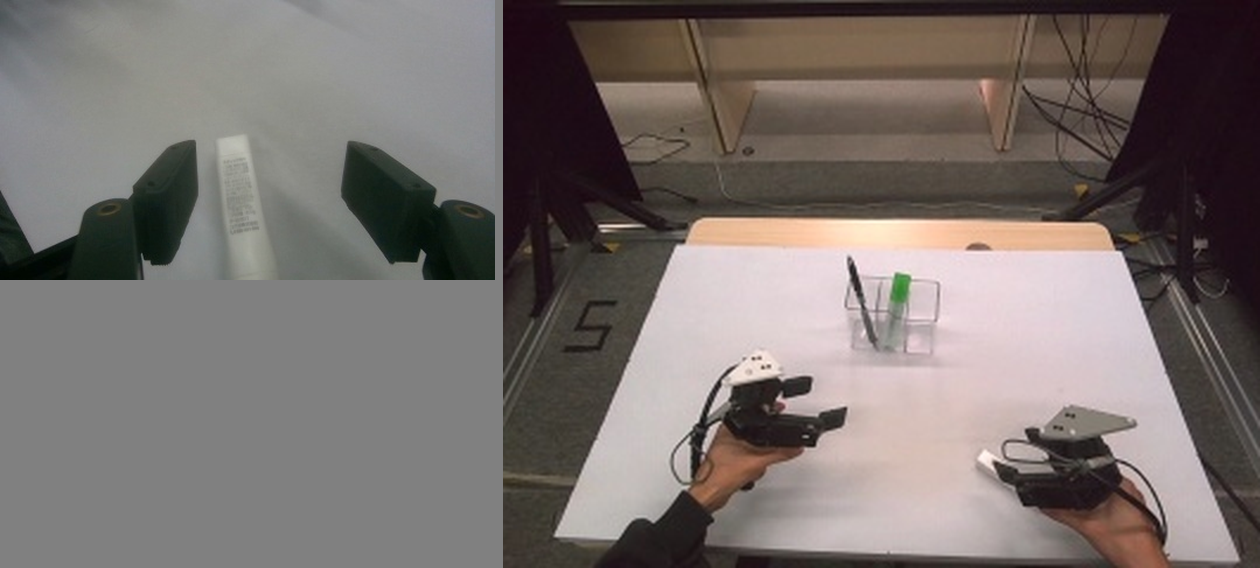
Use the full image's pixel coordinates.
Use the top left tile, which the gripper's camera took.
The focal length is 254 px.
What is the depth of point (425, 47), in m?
0.20
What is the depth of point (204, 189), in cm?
14.9
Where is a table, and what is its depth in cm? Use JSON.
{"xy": [351, 70], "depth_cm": 18.7}
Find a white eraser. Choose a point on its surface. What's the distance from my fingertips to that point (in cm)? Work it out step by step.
Where the fingertips would meet: at (266, 159), depth: about 11.2 cm
White eraser: at (244, 204), depth: about 12.0 cm
Ahead = object depth - fingertip depth = 12.0 - 11.2 = 0.8 cm
Right of the fingertips: about -1.0 cm
Down from the fingertips: about 2.2 cm
Straight-line distance = sqrt(ahead^2 + right^2 + down^2) = sqrt(0.8^2 + (-1.0)^2 + 2.2^2) = 2.5 cm
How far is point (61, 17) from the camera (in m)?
0.24
